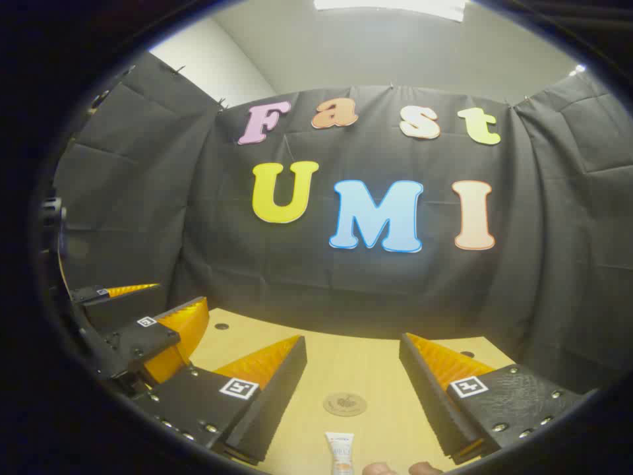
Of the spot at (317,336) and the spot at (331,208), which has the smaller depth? the spot at (317,336)
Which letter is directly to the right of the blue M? The letter I is directly to the right of the blue M.
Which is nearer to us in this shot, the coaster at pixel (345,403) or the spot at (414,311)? the coaster at pixel (345,403)
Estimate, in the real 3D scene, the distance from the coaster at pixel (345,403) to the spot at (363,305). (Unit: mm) about 472 mm
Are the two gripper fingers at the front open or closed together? They are open, with a gap between them.
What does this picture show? A fisheye view of a light wooden table with a white tube on it, black and orange gripper fingers at the edges, and a black cloth backdrop with colourful letters.
